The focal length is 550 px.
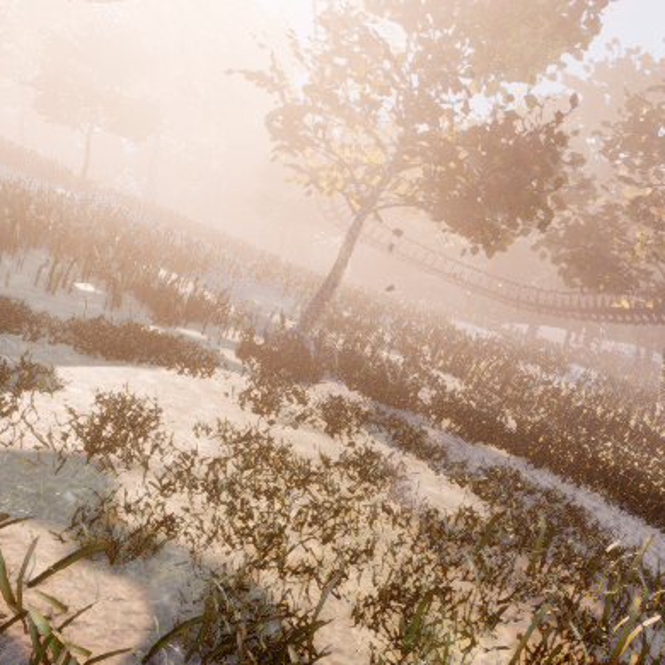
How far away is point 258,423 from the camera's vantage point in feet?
33.2

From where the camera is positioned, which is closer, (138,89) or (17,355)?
(17,355)

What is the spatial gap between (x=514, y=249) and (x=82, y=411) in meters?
76.8

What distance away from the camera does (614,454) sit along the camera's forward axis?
63.0 ft

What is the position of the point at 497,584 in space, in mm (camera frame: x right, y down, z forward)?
(2302, 3510, 7297)

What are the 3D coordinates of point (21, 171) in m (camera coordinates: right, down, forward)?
(-18.81, -9.68, 34.99)

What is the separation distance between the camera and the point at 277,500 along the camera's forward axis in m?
7.61

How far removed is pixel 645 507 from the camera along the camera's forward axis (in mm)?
12688

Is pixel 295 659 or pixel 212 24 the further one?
pixel 212 24

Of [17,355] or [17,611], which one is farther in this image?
[17,355]

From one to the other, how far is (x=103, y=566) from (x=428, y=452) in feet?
26.6

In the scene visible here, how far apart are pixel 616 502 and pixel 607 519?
1851mm

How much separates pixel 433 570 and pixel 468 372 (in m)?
19.1

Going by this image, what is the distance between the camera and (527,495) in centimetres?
1149

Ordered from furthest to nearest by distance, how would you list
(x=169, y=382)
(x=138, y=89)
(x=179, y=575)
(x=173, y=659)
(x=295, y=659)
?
(x=138, y=89) → (x=169, y=382) → (x=179, y=575) → (x=173, y=659) → (x=295, y=659)

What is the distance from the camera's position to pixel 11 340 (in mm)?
10876

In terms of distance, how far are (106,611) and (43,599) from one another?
0.63 m

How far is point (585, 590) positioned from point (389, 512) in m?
3.11

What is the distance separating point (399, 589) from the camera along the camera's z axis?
6184 mm

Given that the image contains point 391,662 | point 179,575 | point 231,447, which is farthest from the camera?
point 231,447

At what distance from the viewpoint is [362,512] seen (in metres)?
8.37

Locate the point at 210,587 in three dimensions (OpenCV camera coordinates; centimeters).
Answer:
(-119, 254, 537)

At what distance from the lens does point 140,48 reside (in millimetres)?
43076
